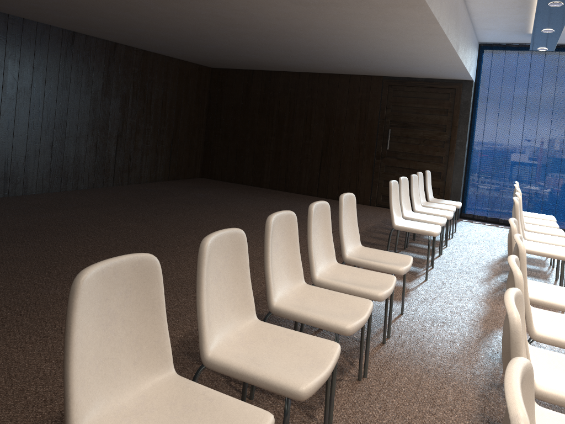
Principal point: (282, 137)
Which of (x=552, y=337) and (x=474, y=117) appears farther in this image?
(x=474, y=117)

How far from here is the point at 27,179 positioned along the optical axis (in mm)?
6914

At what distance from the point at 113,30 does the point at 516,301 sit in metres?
6.46

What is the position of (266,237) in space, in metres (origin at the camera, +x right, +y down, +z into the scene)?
(-0.08, 0.51, 2.46)

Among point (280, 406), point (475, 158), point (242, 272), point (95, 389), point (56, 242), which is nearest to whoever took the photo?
point (95, 389)

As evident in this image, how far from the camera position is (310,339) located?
2068 millimetres

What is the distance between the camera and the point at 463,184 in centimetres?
875

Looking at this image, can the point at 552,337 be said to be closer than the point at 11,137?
Yes

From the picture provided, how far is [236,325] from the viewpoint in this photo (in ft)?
6.88

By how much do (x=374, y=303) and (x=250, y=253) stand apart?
1.57 meters

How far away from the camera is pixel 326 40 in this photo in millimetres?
5969

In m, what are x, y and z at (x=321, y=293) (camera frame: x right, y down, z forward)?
(0.22, 0.86, 2.67)

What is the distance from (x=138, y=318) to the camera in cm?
163

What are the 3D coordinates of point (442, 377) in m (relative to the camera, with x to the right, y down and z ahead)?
(0.93, 1.40, 2.81)

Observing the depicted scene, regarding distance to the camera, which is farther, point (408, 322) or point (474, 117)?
point (474, 117)

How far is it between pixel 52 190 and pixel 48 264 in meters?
3.57

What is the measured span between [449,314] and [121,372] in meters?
3.03

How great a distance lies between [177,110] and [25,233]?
513 centimetres

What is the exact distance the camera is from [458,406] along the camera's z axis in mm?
2525

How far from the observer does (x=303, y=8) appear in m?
4.49

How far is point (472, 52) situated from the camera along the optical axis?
7652 mm

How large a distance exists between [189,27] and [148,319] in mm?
4914

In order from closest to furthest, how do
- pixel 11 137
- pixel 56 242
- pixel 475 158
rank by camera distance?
pixel 56 242 < pixel 11 137 < pixel 475 158
